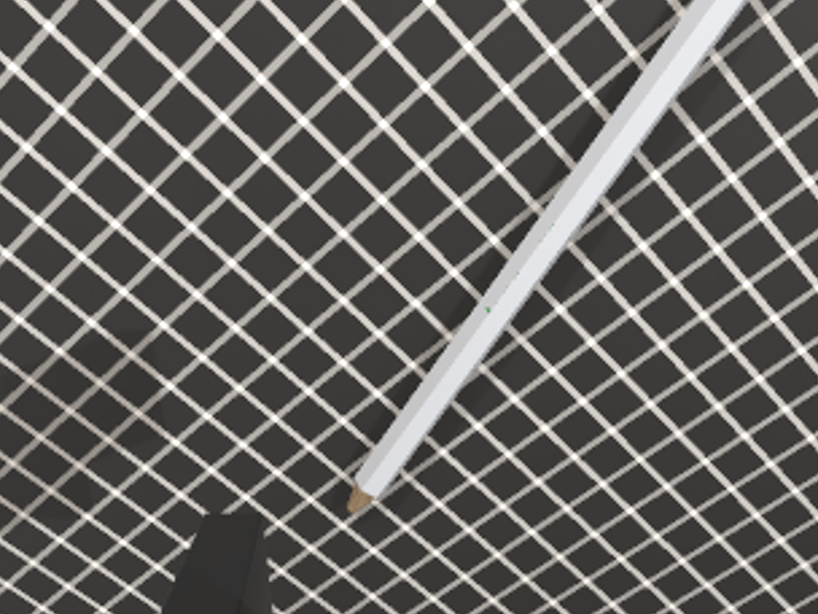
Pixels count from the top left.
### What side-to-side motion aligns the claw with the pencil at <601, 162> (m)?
0.018 m to the right to line up with the pencil at <601, 162>.

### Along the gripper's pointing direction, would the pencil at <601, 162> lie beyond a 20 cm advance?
no

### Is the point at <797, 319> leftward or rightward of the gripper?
It's right for the point at <797, 319>.

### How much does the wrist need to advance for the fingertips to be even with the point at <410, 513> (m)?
0.108 m from the fingertips.

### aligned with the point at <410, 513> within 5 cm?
no

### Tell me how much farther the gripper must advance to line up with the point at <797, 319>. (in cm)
The point at <797, 319>: 10.7 cm.

